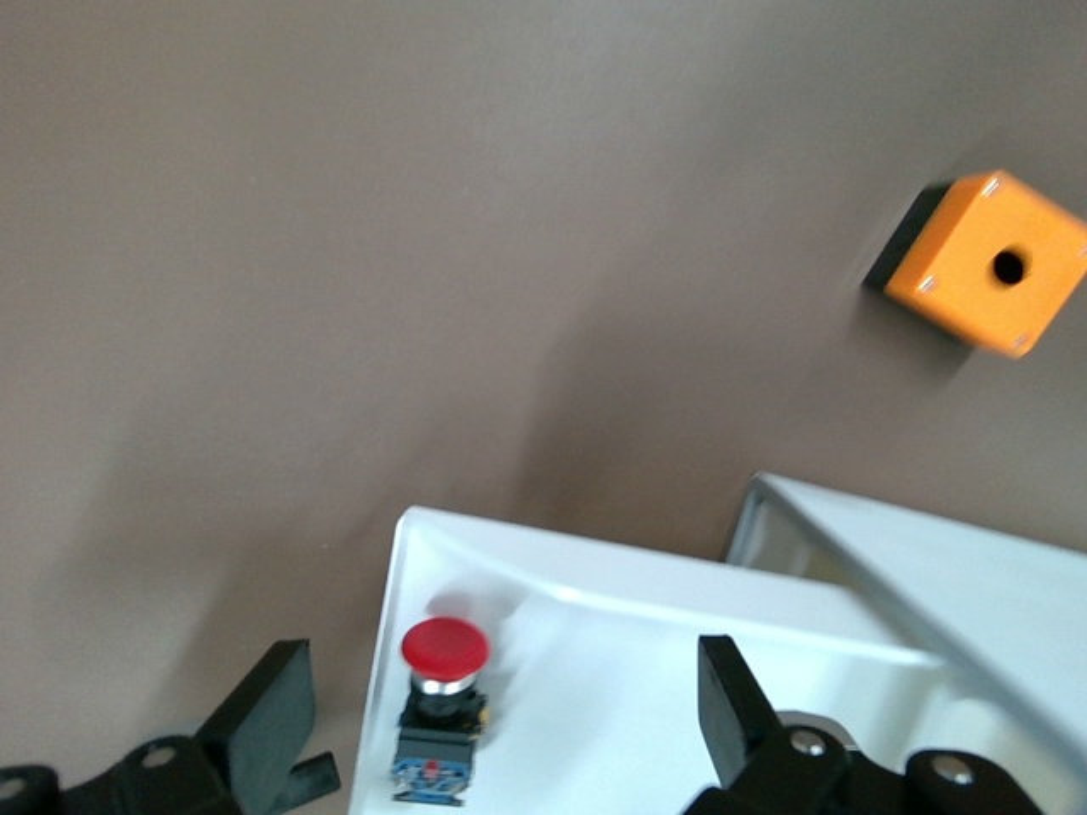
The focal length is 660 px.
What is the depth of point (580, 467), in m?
0.44
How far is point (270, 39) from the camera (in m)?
0.38
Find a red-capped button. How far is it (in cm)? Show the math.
Pixel: (444, 649)
Edges: (401, 649), (488, 649)
Apparent size = 488 - 401 = 87 px
True size ≈ 3.7 cm
Depth = focal length × true size / apparent size = 660 × 3.7 / 87 = 28.1 cm
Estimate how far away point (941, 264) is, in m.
0.35
